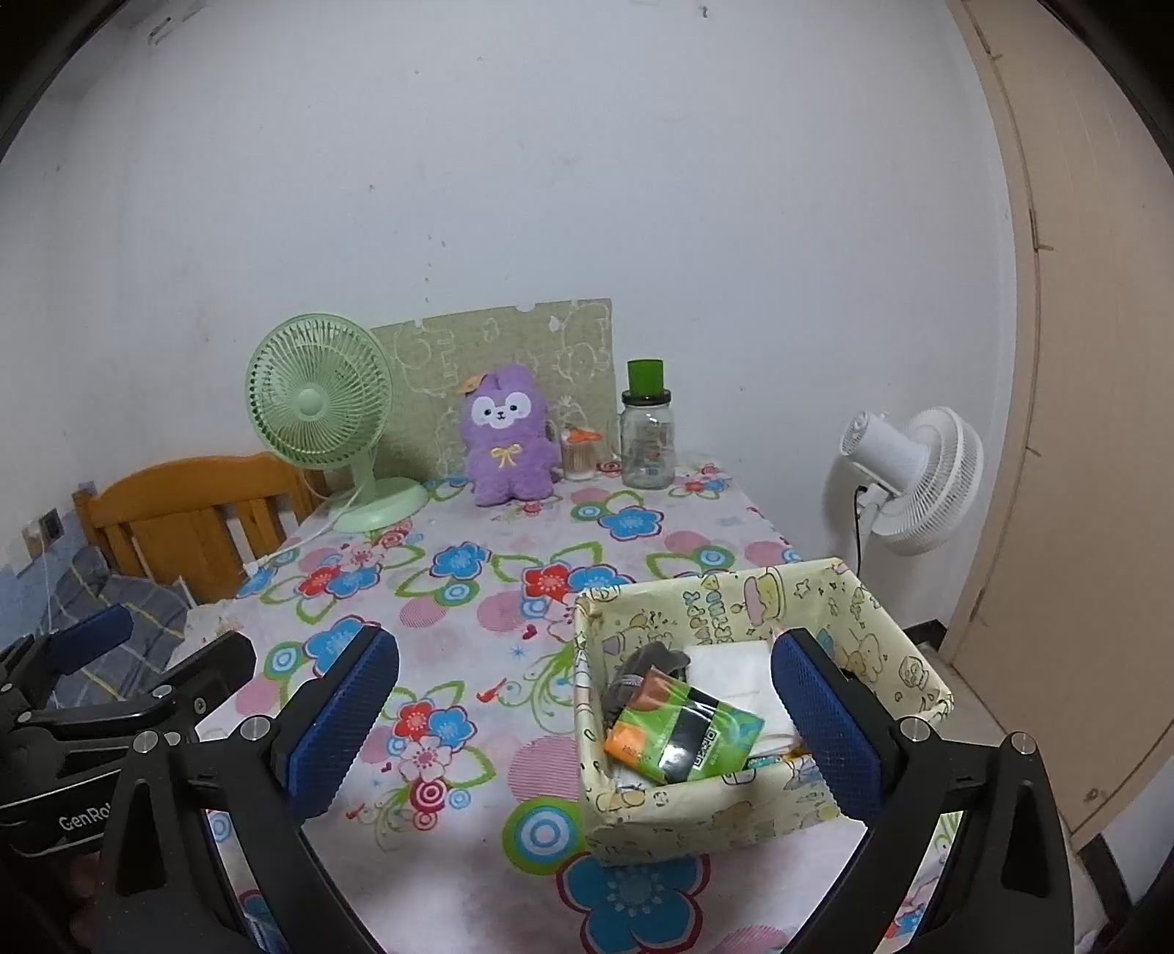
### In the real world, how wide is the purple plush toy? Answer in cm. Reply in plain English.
I'd say 12.4 cm.

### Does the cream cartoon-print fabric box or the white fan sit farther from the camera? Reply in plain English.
The white fan, it's more distant.

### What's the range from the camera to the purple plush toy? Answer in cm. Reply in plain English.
64.3 cm, roughly.

